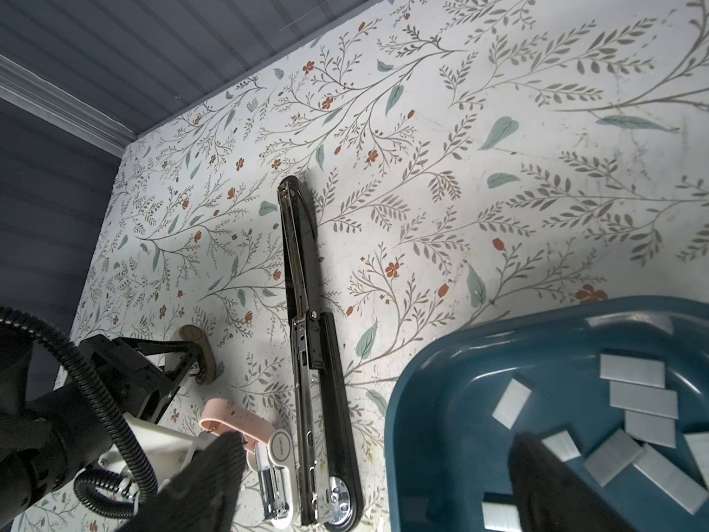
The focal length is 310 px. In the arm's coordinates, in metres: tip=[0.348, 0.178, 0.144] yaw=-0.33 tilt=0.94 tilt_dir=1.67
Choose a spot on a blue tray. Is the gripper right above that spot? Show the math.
Blue tray: pixel (429, 376)
Going straight down, the gripper lands at: (471, 421)
Error right in the image: about -0.010 m
Error up in the image: about 0.024 m
Image right, in the arm's axes = (cos(yaw), sin(yaw)) = (cos(-0.33), sin(-0.33)) = (0.946, -0.324)
Image up, in the arm's axes = (-sin(yaw), cos(yaw)) = (0.324, 0.946)
Move = error right * image right + error up * image up = -0.010 * (0.946, -0.324) + 0.024 * (0.324, 0.946) = (-0.002, 0.026) m
Target = tip + move = (0.348, 0.178) + (-0.002, 0.026) = (0.346, 0.204) m
Distance to move = sqrt((-0.002)^2 + 0.026^2) = 0.026 m
Lined up (within 0.02 m)? 0.026 >= 0.02, so no
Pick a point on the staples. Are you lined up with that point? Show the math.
Staples: pixel (642, 400)
Going straight down, the gripper lands at: (471, 421)
Error right in the image: about 0.089 m
Error up in the image: about 0.011 m
Image right, in the arm's axes = (cos(yaw), sin(yaw)) = (cos(-0.33), sin(-0.33)) = (0.946, -0.324)
Image up, in the arm's axes = (-sin(yaw), cos(yaw)) = (0.324, 0.946)
Move = error right * image right + error up * image up = 0.089 * (0.946, -0.324) + 0.011 * (0.324, 0.946) = (0.088, -0.018) m
Target = tip + move = (0.348, 0.178) + (0.088, -0.018) = (0.436, 0.160) m
Distance to move = sqrt(0.088^2 + (-0.018)^2) = 0.090 m
Lined up (within 0.02 m)? 0.090 >= 0.02, so no
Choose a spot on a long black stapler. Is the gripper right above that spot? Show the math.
Long black stapler: pixel (329, 386)
Going straight down, the gripper lands at: (471, 421)
Error right in the image: about -0.109 m
Error up in the image: about 0.022 m
Image right, in the arm's axes = (cos(yaw), sin(yaw)) = (cos(-0.33), sin(-0.33)) = (0.946, -0.324)
Image up, in the arm's axes = (-sin(yaw), cos(yaw)) = (0.324, 0.946)
Move = error right * image right + error up * image up = -0.109 * (0.946, -0.324) + 0.022 * (0.324, 0.946) = (-0.096, 0.056) m
Target = tip + move = (0.348, 0.178) + (-0.096, 0.056) = (0.252, 0.234) m
Distance to move = sqrt((-0.096)^2 + 0.056^2) = 0.111 m
Lined up (within 0.02 m)? 0.111 >= 0.02, so no
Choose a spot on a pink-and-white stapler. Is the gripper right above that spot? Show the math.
Pink-and-white stapler: pixel (237, 421)
Going straight down, the gripper lands at: (471, 421)
Error right in the image: about -0.165 m
Error up in the image: about -0.003 m
Image right, in the arm's axes = (cos(yaw), sin(yaw)) = (cos(-0.33), sin(-0.33)) = (0.946, -0.324)
Image up, in the arm's axes = (-sin(yaw), cos(yaw)) = (0.324, 0.946)
Move = error right * image right + error up * image up = -0.165 * (0.946, -0.324) + (-0.003) * (0.324, 0.946) = (-0.157, 0.051) m
Target = tip + move = (0.348, 0.178) + (-0.157, 0.051) = (0.191, 0.229) m
Distance to move = sqrt((-0.157)^2 + 0.051^2) = 0.165 m
Lined up (within 0.02 m)? 0.165 >= 0.02, so no
